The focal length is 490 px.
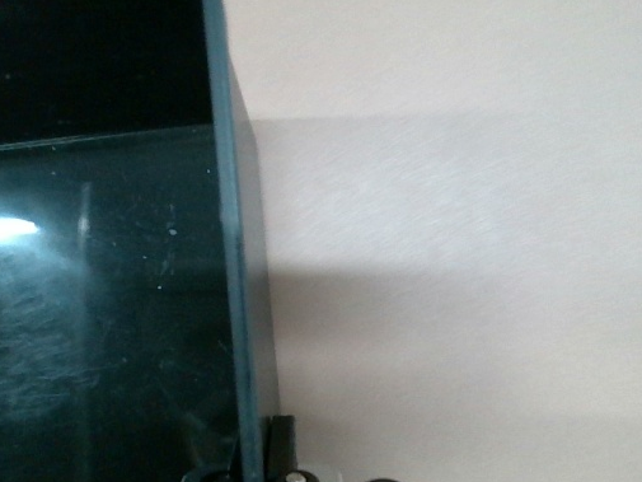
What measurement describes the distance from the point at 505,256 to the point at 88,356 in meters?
0.17

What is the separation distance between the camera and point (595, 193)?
193mm

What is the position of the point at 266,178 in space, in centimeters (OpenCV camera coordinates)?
(-2.2, -2.4, 19.5)

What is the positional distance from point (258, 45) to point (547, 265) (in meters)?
0.14

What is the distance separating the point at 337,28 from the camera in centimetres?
19.5

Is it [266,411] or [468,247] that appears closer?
[266,411]

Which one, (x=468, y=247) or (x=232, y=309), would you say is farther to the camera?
(x=468, y=247)

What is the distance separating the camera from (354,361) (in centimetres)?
19.3

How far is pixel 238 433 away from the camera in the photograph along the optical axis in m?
0.19

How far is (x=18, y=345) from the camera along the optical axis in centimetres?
19.4

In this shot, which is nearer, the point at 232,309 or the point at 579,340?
the point at 232,309

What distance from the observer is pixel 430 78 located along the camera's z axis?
0.636 feet

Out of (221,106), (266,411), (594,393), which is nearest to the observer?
(221,106)

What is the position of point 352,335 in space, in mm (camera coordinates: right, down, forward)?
(12, 37, 193)

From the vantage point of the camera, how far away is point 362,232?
7.62 inches

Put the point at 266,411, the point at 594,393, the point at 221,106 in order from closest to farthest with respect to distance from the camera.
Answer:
the point at 221,106, the point at 266,411, the point at 594,393

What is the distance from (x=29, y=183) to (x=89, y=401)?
92 millimetres

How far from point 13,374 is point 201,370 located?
0.260ft

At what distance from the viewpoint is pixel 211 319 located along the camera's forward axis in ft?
0.63

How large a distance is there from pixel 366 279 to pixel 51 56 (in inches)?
5.01

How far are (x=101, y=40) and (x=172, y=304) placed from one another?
0.336ft

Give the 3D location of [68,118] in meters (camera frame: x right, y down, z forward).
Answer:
(-0.091, -0.044, 0.175)

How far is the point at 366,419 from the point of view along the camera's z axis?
0.19 meters
